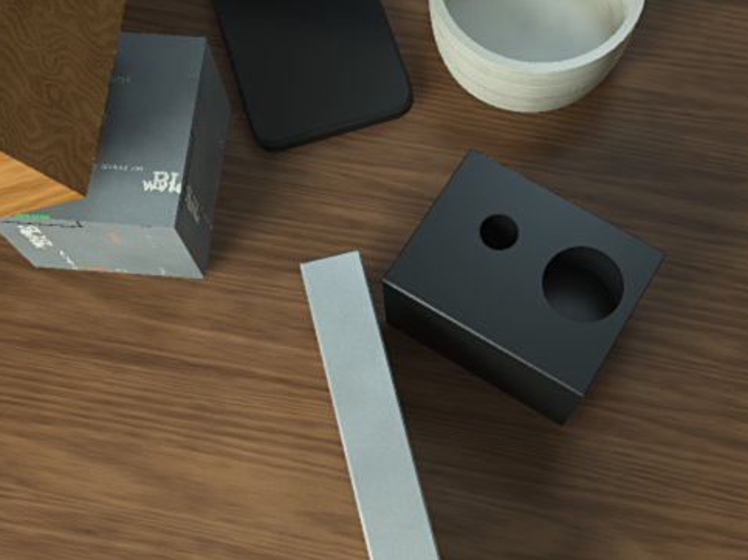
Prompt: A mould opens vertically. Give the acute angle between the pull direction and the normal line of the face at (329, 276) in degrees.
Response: 0

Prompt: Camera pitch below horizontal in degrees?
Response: 68

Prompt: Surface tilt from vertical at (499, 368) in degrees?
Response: 0

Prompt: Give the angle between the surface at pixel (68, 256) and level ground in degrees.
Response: 90

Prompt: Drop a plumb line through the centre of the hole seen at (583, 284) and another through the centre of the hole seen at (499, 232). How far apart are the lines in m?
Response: 0.036

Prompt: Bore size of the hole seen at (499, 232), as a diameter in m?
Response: 0.015

